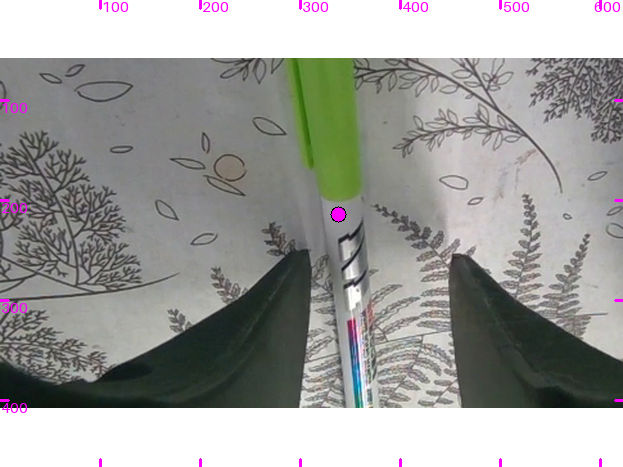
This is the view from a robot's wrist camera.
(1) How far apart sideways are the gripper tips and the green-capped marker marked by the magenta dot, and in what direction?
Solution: 1.1 cm left.
